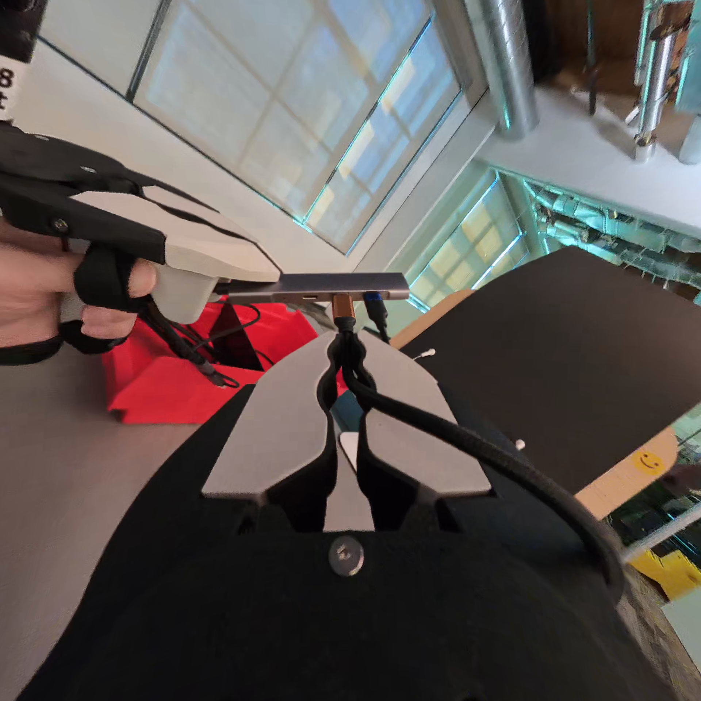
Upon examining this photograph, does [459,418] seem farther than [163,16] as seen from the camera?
No

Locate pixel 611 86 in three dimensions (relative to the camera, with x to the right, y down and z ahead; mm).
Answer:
(2204, -2229, 2482)

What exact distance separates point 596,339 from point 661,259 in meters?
4.324

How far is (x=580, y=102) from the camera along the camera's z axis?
8.560 ft

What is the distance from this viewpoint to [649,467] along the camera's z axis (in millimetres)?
314

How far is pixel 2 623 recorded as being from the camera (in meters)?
0.168

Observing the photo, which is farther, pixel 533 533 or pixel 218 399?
pixel 218 399

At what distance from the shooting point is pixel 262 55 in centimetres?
216.7

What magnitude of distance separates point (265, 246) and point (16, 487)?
3091mm

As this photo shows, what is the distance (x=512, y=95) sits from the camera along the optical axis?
2522 millimetres

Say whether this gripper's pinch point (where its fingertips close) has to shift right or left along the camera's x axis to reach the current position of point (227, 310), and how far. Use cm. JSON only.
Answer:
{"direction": "left", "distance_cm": 19.6}

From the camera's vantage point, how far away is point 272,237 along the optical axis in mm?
3006

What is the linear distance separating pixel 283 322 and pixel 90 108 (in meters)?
2.487

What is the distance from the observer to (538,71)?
2.880 metres

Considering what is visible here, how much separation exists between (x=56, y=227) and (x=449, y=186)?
3.680 m

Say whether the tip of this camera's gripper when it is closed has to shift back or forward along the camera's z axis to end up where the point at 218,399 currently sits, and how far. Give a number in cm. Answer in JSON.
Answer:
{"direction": "forward", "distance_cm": 18.9}

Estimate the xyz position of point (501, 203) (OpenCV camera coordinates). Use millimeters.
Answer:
(2288, -2222, 4446)

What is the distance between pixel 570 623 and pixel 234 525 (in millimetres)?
57

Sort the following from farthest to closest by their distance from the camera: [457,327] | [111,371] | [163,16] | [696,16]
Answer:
[163,16] > [696,16] > [457,327] > [111,371]

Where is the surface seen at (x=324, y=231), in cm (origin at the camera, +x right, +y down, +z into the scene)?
(-29.2, -133.5, 329.3)

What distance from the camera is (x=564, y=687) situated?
0.123ft

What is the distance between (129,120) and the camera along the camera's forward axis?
78.25 inches

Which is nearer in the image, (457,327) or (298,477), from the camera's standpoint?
(298,477)

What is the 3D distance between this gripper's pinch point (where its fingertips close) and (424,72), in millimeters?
3771

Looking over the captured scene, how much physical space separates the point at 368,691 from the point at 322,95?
10.898 ft

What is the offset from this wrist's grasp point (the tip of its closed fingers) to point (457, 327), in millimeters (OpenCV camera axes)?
(175, -31, 332)

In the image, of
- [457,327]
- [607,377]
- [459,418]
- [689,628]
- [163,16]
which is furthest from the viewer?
[689,628]
